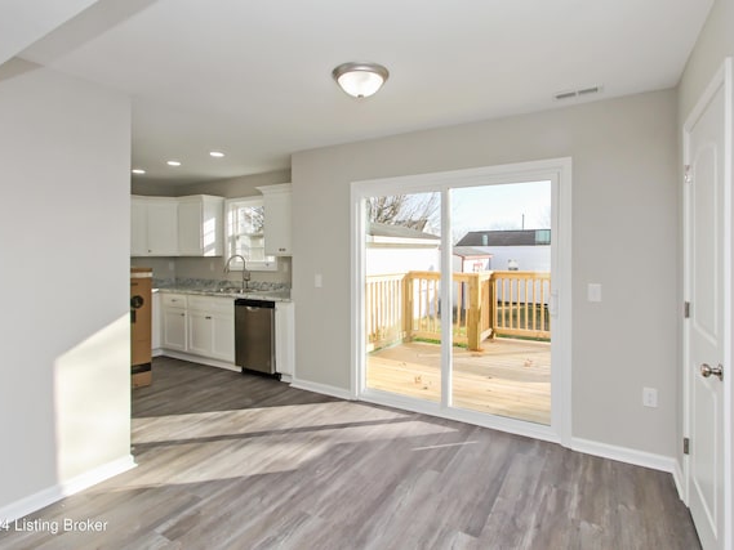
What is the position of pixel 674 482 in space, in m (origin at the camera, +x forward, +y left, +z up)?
(2.54, -1.89, -1.28)

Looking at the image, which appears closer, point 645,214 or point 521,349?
point 645,214

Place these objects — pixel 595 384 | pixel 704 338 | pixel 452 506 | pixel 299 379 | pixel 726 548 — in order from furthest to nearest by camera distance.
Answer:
pixel 299 379 > pixel 595 384 > pixel 452 506 > pixel 704 338 > pixel 726 548

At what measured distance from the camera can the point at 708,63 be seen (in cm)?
185

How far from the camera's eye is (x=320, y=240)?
4296mm

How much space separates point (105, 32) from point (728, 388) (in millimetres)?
3143

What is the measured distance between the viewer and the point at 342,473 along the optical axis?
2.72 m

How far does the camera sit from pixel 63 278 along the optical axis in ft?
8.08

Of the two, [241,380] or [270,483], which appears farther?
[241,380]

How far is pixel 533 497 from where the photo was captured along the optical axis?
7.93ft

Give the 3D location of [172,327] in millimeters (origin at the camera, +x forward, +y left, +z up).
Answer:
(5711, 2623, -714)

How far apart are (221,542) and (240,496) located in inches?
15.4

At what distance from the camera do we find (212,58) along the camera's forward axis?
2.34 m

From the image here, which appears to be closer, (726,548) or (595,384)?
(726,548)

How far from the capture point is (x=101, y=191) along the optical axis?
2.63m

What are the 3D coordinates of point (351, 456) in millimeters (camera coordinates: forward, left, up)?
(2952, 108, -1279)

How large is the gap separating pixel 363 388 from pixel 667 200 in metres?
2.91

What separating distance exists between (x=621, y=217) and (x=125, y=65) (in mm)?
3233

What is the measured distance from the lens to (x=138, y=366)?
4.51 meters

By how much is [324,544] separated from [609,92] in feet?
10.4

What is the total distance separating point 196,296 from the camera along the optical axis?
542 centimetres

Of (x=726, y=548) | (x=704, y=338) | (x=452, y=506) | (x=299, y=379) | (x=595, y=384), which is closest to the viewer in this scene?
(x=726, y=548)

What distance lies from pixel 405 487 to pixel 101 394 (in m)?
1.98
